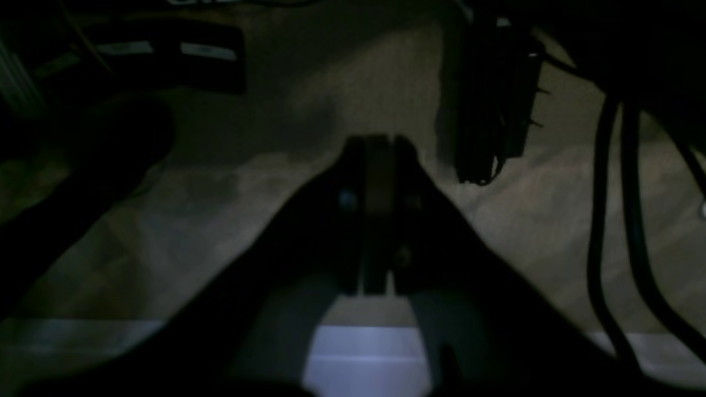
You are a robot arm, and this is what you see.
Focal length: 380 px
Estimate the distance from the camera to the surface at (242, 220).
=> 0.969 meters
How do the surface at (456, 145) and the surface at (133, 299) compare, which is closer to the camera?
=> the surface at (456, 145)
camera to the surface at (495, 160) distance pls
=> 0.714 meters
What's the z-distance of the surface at (567, 142) from the camera?
=> 0.757 meters
distance from camera to the surface at (207, 143)?
=> 0.835 meters
What distance separates the surface at (562, 128) from the camera?
=> 0.738 meters
What distance is there between the surface at (567, 142) and the surface at (207, 143)?
=> 0.764 meters
